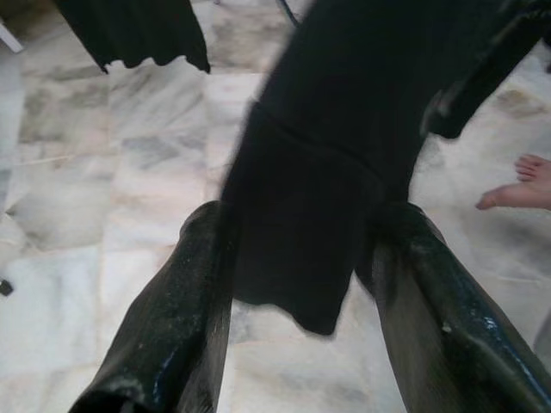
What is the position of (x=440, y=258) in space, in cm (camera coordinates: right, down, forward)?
(3.2, 1.0, 6.7)

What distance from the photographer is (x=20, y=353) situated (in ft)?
2.460

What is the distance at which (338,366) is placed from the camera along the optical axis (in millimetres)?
648

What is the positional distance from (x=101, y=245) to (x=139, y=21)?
54.6 cm

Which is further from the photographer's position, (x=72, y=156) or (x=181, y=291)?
(x=72, y=156)

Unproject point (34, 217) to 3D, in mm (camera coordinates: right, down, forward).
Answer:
(-632, 25, 908)

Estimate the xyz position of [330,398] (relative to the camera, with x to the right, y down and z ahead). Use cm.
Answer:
(9.9, 34.5, 62.5)

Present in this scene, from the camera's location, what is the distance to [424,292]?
0.064m

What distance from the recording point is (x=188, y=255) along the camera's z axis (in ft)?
0.218

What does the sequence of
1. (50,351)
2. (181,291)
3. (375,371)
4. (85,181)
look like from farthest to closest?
(85,181) > (50,351) > (375,371) > (181,291)

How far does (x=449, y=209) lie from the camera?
788 mm

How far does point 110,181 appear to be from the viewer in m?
0.925

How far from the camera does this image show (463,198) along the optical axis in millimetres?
795

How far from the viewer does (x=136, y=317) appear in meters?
0.057

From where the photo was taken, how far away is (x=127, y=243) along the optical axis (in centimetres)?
83.1

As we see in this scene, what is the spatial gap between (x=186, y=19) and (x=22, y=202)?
653 mm

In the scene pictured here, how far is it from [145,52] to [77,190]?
40.9cm

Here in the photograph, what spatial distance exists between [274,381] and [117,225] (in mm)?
520

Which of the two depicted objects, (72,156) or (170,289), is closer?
(170,289)

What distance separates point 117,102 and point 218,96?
12.80 inches

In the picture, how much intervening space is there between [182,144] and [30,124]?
1.777 feet

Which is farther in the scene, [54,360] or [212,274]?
[54,360]

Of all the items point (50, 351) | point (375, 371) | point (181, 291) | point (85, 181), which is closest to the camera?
point (181, 291)
